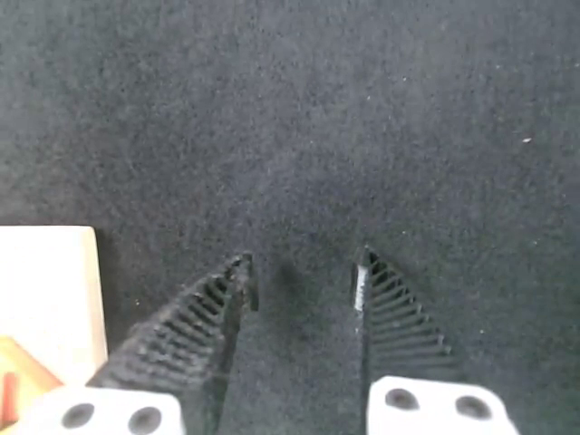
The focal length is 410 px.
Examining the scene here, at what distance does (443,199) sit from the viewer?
5.11 inches

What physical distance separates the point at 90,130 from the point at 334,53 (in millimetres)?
83

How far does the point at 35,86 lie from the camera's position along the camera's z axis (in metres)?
0.135

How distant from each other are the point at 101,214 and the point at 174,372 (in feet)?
0.248

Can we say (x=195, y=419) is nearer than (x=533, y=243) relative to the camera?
Yes

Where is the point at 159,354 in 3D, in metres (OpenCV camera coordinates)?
(-0.030, 0.029, 0.087)

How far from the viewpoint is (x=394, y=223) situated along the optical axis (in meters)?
0.131

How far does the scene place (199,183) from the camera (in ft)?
0.441

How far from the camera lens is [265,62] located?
0.129 m

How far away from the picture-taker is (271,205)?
0.134 meters

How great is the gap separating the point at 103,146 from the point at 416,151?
10.1cm

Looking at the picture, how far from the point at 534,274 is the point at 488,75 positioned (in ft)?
0.209

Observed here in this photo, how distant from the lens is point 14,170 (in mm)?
138

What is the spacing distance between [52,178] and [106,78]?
38 mm

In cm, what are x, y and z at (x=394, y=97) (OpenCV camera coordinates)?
(3.0, -3.7, 12.7)

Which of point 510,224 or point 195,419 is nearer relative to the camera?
point 195,419

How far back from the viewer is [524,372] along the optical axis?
13.5 centimetres

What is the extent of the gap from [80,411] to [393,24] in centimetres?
12.7

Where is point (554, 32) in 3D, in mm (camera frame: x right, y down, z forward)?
(76, -56, 122)

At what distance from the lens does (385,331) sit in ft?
0.307
